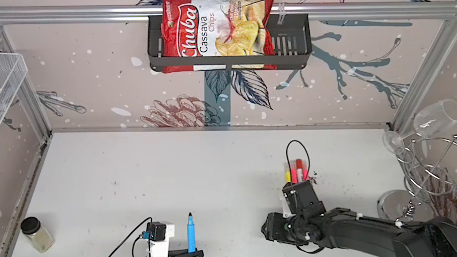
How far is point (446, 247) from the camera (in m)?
0.529
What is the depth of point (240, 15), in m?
0.867
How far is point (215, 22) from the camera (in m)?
0.879
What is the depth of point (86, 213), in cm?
103.4
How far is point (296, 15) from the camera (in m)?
0.928
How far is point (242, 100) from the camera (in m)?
1.206
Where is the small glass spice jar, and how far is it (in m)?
(33, 229), 0.884 m
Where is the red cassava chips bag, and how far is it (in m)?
(198, 33), 0.899 m
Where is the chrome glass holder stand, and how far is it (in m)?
(441, 170), 1.032 m
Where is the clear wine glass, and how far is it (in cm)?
(448, 111), 82.2 cm
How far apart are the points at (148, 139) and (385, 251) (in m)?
0.866
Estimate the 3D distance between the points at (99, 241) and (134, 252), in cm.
29.9
